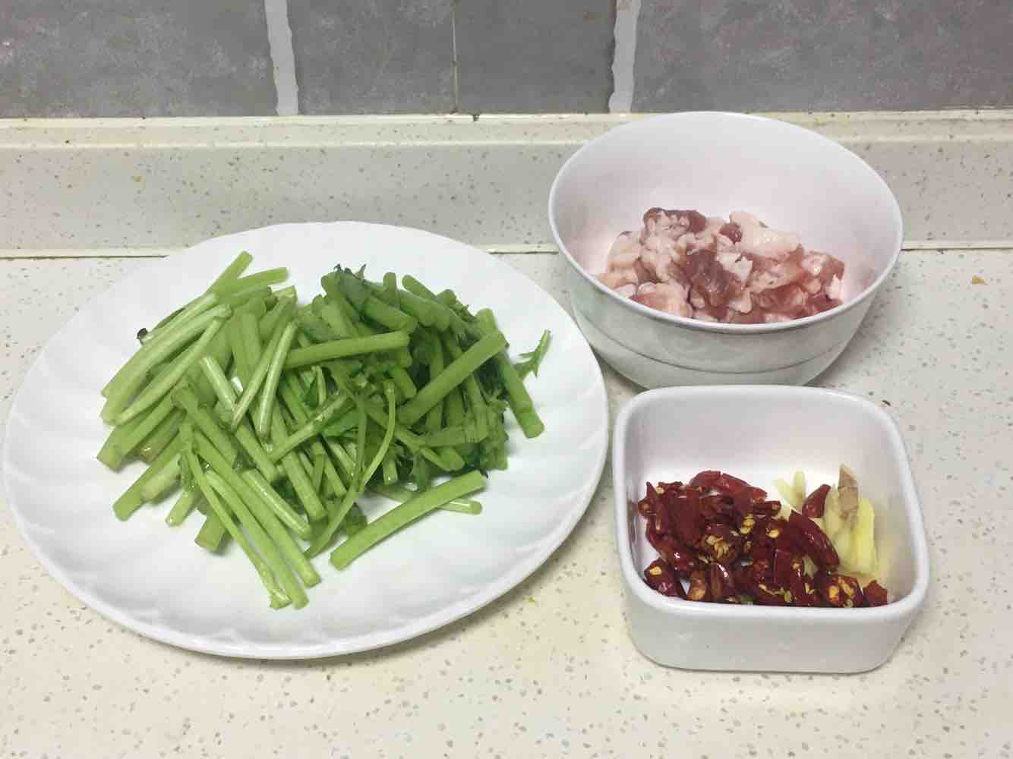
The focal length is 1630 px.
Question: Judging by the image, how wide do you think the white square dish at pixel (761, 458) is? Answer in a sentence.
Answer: The width across the white square dish at pixel (761, 458) works out to 9.4 centimetres.

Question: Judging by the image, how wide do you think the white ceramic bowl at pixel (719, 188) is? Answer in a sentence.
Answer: The width across the white ceramic bowl at pixel (719, 188) works out to 11.1 centimetres.

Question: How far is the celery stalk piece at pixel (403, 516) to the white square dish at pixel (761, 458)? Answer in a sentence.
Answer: The Euclidean distance from the celery stalk piece at pixel (403, 516) to the white square dish at pixel (761, 458) measures 10.9 centimetres.

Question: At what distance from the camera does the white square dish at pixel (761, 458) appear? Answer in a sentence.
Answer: The distance between the lens and the white square dish at pixel (761, 458) is 48.7 centimetres.

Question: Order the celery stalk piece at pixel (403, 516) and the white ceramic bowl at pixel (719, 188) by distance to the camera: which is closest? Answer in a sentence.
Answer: Comparing how far the celery stalk piece at pixel (403, 516) and the white ceramic bowl at pixel (719, 188) are from the camera, the nearer is the celery stalk piece.

